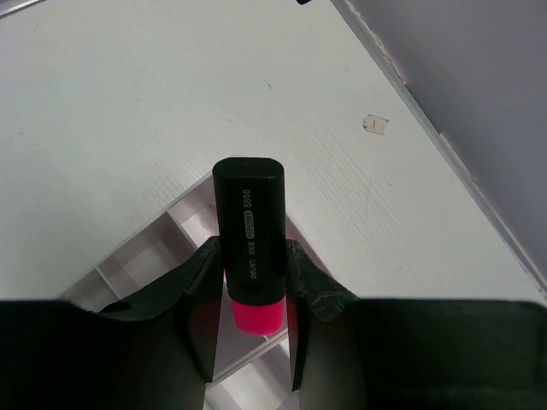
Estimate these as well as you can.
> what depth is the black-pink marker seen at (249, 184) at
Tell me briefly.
Depth: 11.7 centimeters.
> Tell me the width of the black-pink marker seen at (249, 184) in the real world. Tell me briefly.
Approximately 2.5 centimeters.
